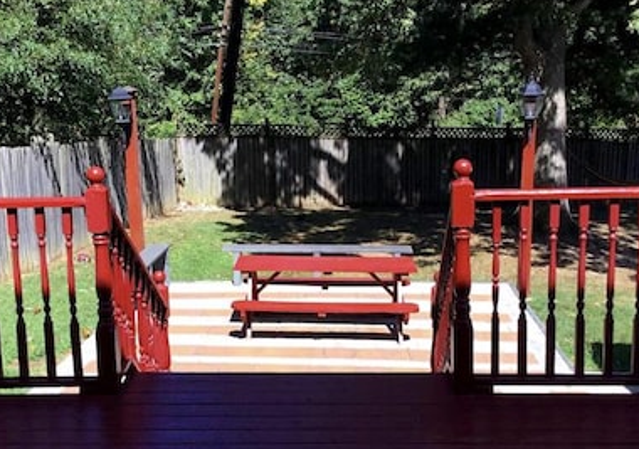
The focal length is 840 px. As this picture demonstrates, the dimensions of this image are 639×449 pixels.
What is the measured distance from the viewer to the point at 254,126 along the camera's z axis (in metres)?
18.8

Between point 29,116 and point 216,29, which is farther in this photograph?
point 216,29

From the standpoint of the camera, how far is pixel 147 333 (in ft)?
17.9

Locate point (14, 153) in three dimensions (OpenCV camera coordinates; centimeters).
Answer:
(-402, -93, 1084)

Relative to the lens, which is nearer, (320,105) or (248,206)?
(248,206)

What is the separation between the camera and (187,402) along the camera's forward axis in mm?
3567

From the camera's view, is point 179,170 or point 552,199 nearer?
point 552,199

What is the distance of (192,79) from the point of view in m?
25.5

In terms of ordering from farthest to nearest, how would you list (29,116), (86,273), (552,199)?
(29,116)
(86,273)
(552,199)

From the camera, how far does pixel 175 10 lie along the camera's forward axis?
21.4 meters

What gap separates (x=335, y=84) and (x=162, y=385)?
22590mm

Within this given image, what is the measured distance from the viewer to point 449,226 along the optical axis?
3.88 metres

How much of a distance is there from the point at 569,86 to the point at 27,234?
34.2 ft

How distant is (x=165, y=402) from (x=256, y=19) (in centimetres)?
2574

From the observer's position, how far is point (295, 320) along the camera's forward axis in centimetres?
874

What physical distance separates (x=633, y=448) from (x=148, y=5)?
12.0 meters

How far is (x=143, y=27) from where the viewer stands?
44.4 feet

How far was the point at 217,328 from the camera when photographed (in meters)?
8.43

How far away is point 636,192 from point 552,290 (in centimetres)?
55

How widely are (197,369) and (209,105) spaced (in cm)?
1904

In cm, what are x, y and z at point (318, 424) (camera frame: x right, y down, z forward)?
(0, 80, 332)

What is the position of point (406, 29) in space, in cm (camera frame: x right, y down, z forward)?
(138, -312, 1354)

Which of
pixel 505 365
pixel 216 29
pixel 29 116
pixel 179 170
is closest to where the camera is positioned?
pixel 505 365
